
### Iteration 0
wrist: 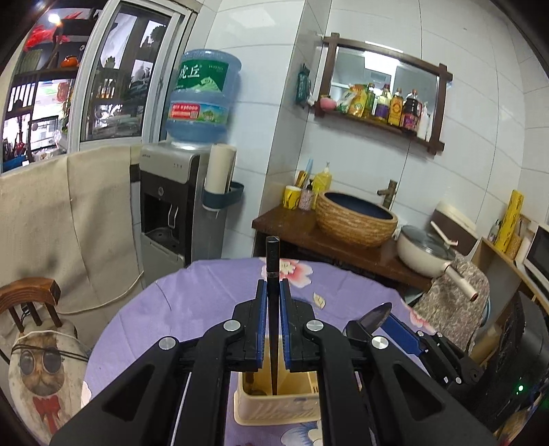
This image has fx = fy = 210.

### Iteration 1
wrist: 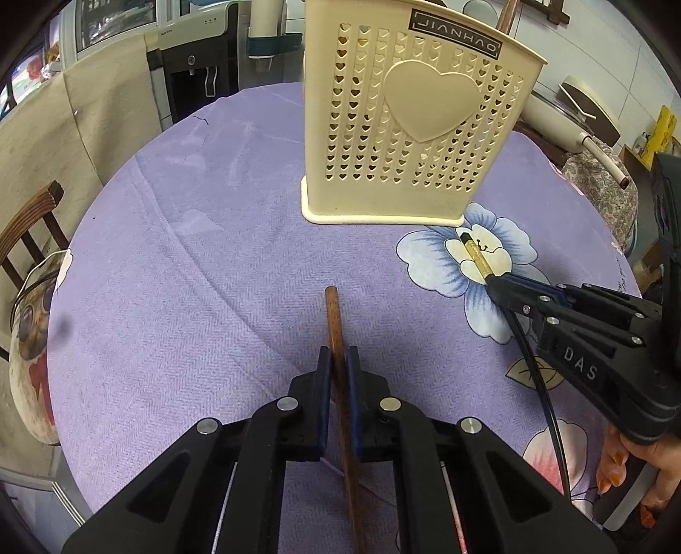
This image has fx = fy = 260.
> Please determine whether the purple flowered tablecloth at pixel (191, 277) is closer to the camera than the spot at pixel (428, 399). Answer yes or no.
no
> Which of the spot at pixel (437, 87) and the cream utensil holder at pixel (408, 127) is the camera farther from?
the cream utensil holder at pixel (408, 127)
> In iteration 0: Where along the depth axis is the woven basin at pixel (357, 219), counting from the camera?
about 0.730 m
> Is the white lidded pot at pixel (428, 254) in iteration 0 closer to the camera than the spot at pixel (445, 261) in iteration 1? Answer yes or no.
no
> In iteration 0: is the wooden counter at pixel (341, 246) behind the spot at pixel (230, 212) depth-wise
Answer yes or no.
no
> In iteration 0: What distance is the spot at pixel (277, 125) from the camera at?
about 0.775 m
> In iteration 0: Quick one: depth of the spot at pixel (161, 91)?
about 0.701 m
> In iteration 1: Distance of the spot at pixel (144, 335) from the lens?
about 0.121 m
